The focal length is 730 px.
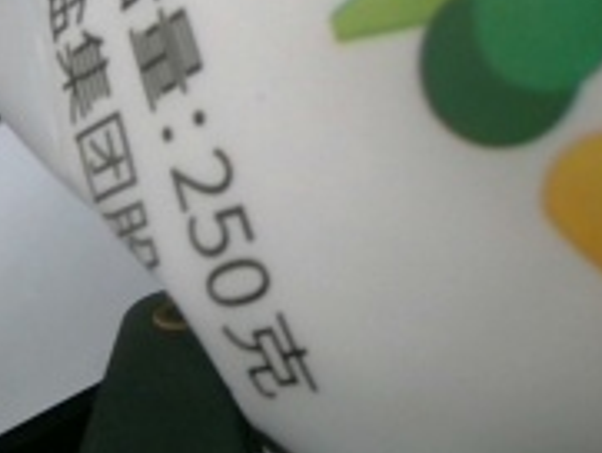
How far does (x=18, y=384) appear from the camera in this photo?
0.242 m

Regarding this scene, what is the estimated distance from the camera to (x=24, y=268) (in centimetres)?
28.4

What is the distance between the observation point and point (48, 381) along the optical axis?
0.774 ft

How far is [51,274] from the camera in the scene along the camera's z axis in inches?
10.78

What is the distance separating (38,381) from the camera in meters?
0.238

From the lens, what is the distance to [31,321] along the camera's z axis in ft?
0.856

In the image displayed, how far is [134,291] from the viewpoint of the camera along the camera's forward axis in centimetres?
24.4
